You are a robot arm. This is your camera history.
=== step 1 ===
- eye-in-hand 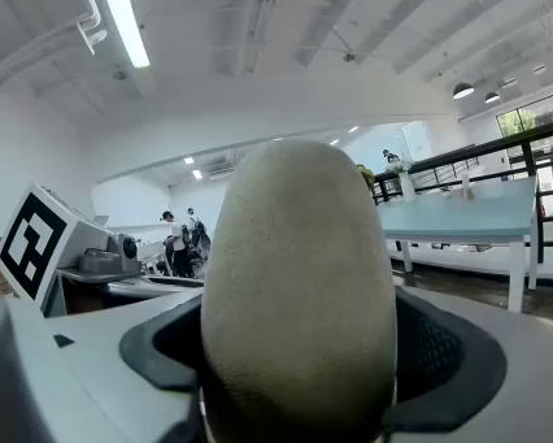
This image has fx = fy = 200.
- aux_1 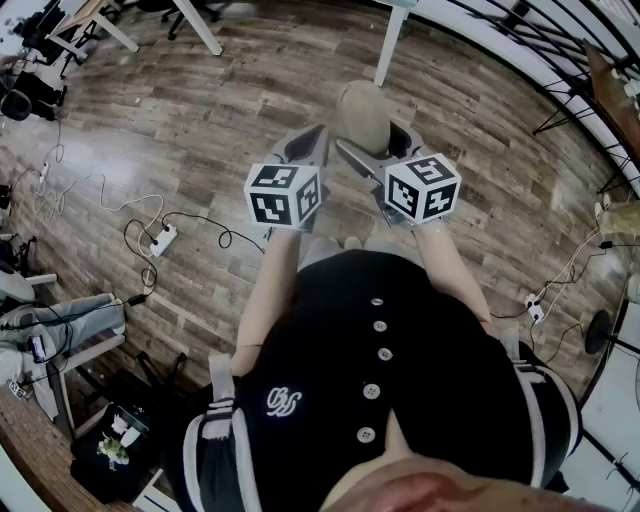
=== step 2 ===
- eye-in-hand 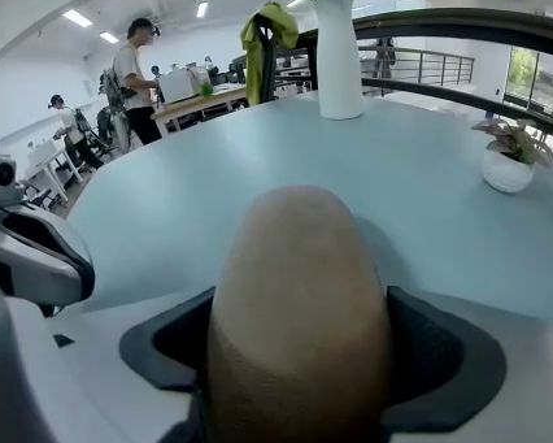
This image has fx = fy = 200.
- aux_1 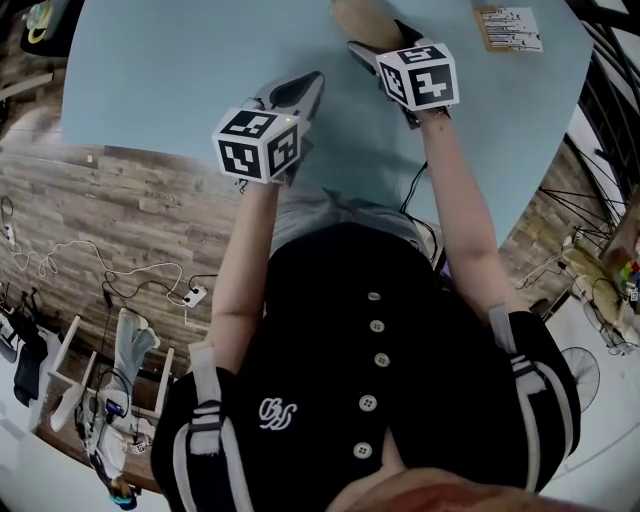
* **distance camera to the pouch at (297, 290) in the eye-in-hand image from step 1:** 8.0 cm.
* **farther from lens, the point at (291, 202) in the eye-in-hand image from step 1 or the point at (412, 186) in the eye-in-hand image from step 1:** The point at (412, 186) in the eye-in-hand image from step 1.
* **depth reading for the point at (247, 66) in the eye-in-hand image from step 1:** 257.6 cm.
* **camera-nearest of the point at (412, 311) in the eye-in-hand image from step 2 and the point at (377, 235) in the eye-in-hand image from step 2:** The point at (412, 311) in the eye-in-hand image from step 2.
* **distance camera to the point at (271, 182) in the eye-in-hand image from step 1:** 8.8 cm.
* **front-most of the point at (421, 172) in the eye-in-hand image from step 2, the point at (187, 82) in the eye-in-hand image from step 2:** The point at (421, 172) in the eye-in-hand image from step 2.
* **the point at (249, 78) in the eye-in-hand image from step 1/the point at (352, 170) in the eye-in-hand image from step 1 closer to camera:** The point at (352, 170) in the eye-in-hand image from step 1.
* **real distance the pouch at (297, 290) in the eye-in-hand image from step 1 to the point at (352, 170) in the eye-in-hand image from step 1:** 6.2 cm.
